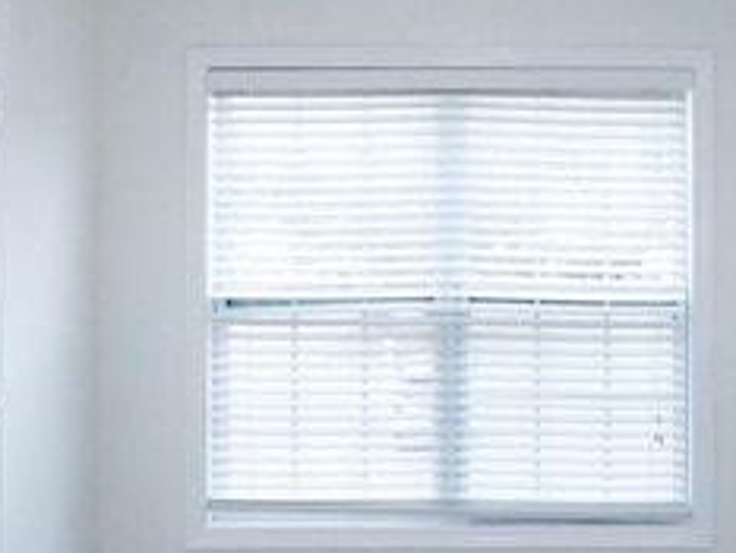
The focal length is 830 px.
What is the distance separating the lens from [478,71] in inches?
112

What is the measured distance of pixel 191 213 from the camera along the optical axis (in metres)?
3.03

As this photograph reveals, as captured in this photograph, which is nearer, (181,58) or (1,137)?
(1,137)

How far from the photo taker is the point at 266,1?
9.73 ft

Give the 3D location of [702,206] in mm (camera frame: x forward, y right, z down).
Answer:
(2716, 1167, -240)

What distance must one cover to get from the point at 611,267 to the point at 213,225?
1399 mm

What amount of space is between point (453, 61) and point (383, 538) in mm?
1652

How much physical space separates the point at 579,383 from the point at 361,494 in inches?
33.3

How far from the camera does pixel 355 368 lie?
9.74 feet

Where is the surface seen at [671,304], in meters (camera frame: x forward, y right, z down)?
(2.78, 1.07, 0.10)

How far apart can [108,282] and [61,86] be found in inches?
26.6

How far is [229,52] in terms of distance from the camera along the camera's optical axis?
298 cm

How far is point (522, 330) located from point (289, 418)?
2.85 feet

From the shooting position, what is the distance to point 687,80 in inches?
107

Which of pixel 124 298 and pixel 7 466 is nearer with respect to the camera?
pixel 7 466

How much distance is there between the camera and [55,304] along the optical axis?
2836 millimetres

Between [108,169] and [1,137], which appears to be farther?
[108,169]

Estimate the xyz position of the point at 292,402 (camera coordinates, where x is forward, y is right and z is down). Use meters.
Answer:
(3.02, -0.23, 0.43)

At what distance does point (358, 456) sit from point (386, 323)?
47 cm

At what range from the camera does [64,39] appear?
2.86 metres

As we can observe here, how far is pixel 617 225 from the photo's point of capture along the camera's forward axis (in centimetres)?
280
